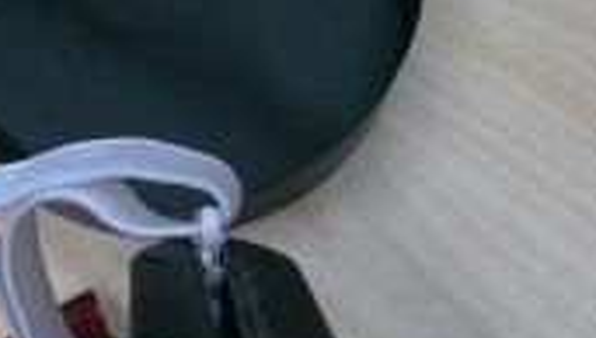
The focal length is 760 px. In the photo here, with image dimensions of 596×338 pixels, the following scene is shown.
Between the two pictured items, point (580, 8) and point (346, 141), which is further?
point (580, 8)

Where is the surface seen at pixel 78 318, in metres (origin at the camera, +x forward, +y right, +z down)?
(0.219, -0.066, 0.045)

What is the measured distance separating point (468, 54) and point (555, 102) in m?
0.03

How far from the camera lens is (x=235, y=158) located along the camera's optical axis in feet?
0.80

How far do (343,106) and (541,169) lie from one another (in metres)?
0.06

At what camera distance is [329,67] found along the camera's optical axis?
257mm

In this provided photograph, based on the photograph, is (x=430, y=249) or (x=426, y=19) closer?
(x=430, y=249)

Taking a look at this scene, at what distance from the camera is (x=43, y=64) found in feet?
0.82

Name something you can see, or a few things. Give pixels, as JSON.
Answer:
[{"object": "white strap", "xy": [67, 172]}]

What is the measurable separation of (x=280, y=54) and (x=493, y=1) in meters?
0.07

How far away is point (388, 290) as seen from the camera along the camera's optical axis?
0.23 m

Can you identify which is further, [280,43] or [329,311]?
[280,43]

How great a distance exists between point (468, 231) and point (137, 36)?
0.12 meters

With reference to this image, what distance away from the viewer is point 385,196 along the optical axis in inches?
9.63

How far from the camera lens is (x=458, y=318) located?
0.23 meters

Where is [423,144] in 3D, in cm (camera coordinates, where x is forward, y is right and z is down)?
(25.2, 3.7, -0.7)

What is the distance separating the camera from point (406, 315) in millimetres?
232

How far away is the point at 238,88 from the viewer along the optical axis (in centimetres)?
25.2
